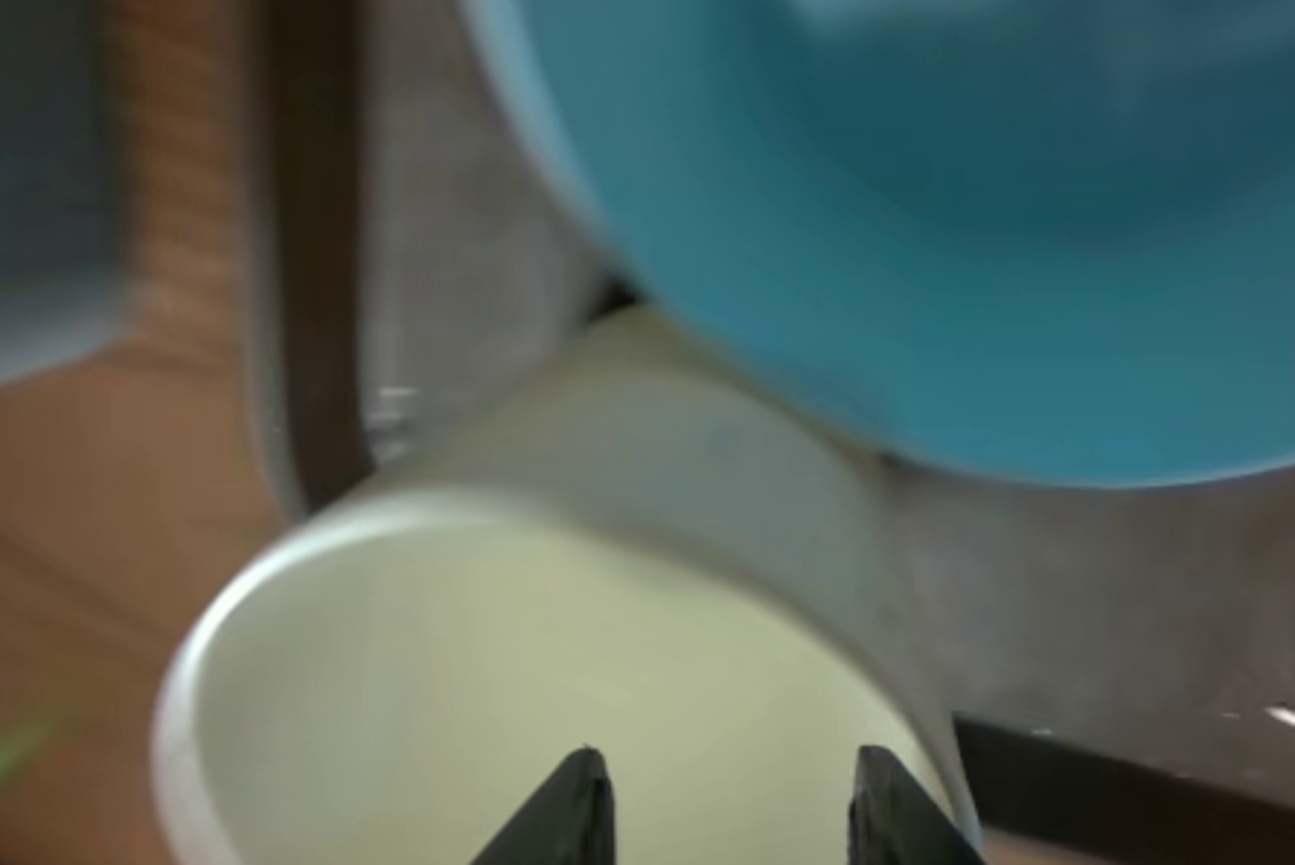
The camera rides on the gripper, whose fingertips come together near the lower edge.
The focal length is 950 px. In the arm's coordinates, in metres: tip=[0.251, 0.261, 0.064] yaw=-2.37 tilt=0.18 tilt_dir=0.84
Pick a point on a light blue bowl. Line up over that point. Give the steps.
Light blue bowl: pixel (1130, 225)
Going straight down, the gripper lands at: (799, 507)
Gap right in the picture ≈ 0.043 m
Gap up in the picture ≈ 0.050 m
Picture right, in the arm's axes = (cos(yaw), sin(yaw)) = (cos(-2.37), sin(-2.37)) = (-0.717, -0.697)
Picture up, in the arm's axes = (-sin(yaw), cos(yaw)) = (0.697, -0.717)
Move = gap right * picture right + gap up * picture up = 0.043 * (-0.717, -0.697) + 0.050 * (0.697, -0.717) = (0.004, -0.066) m
Target = tip + move = (0.251, 0.261) + (0.004, -0.066) = (0.255, 0.195) m
Distance to move = sqrt(0.004^2 + (-0.066)^2) = 0.066 m
Lined up before the move (within 0.02 m)? 0.066 >= 0.02, so no
